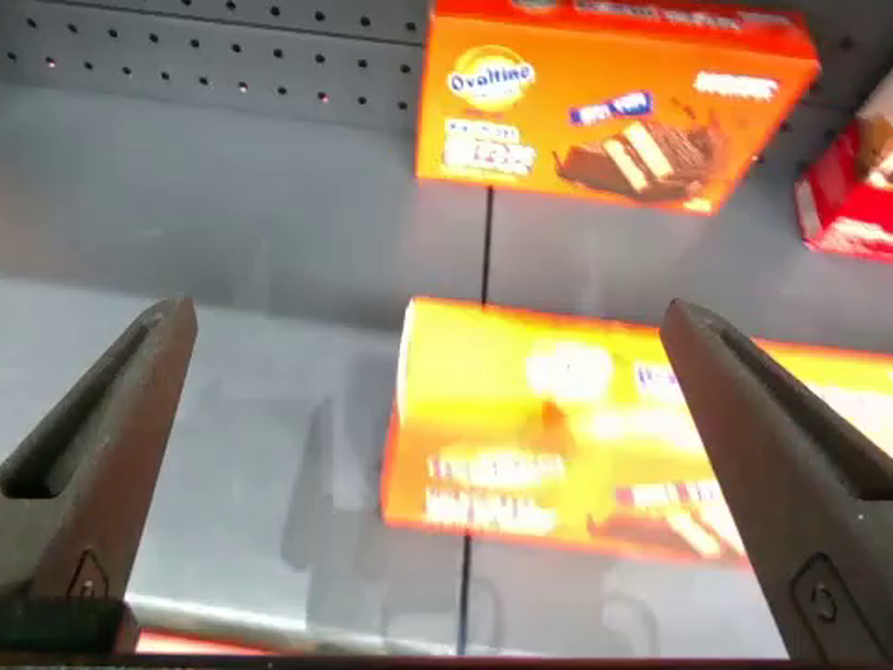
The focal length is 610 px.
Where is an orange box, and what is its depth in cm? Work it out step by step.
Position in the image: (609, 101)
Endpoints: (425, 76), (782, 117)
Size in pixels = √((782 − 425)² + (117 − 76)²) = 359 px
Physical size ≈ 20.1 cm
Distance = focal length × physical size ÷ size in pixels = 610 × 20.1 ÷ 359 = 34.2 cm
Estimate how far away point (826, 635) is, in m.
0.08
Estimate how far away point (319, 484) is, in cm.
27.5
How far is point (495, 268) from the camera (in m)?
0.36
